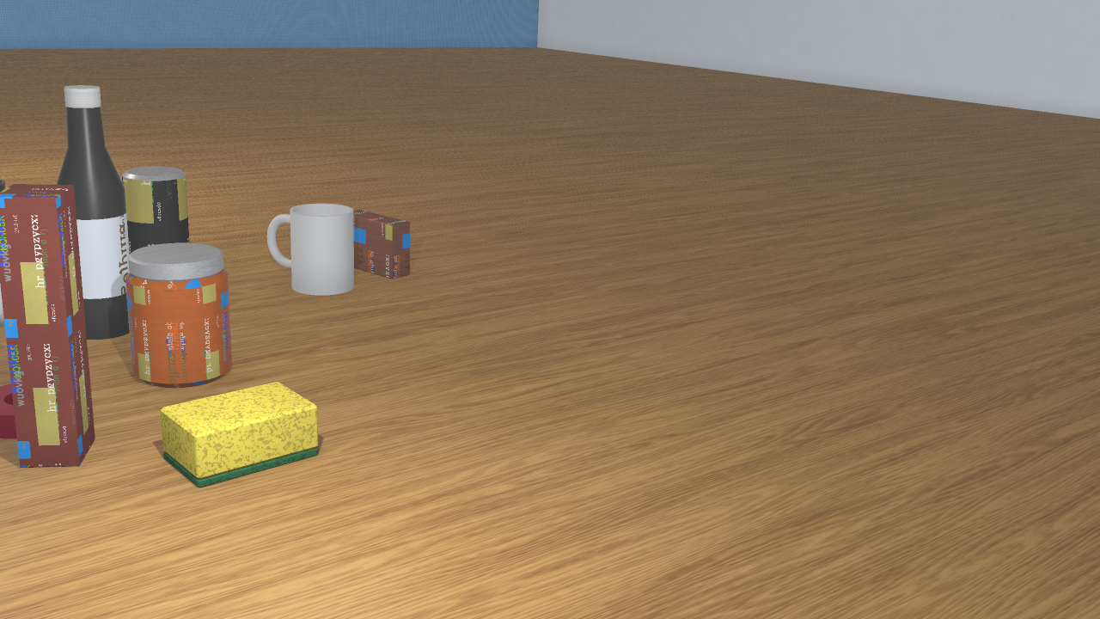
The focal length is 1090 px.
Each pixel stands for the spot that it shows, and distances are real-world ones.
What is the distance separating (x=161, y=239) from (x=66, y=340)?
1.530 ft

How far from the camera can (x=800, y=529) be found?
0.726 metres

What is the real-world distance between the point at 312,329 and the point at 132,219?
26.7cm

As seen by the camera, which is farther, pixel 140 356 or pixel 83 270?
pixel 83 270

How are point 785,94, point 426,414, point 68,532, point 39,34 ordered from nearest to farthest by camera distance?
point 68,532 < point 426,414 < point 785,94 < point 39,34

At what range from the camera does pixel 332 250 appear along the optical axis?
1182 millimetres

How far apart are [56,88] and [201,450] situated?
2521 millimetres

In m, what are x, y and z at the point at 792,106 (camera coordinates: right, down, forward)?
(0.743, -0.622, 3.324)

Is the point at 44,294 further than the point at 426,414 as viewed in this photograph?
No

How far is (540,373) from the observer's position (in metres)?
0.988

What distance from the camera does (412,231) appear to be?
150.3 centimetres

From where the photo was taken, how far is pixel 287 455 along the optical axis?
785 millimetres

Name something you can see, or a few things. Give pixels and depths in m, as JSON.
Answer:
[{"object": "mug", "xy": [318, 248], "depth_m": 1.177}, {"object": "bottle", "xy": [97, 215], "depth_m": 0.991}]

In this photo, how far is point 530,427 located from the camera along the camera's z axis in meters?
0.869

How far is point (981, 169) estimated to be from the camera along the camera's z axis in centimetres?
227.0

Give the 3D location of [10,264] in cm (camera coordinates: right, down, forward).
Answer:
(-35.7, -3.0, 71.9)

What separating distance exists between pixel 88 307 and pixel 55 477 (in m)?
0.301

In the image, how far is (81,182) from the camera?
98.2 cm
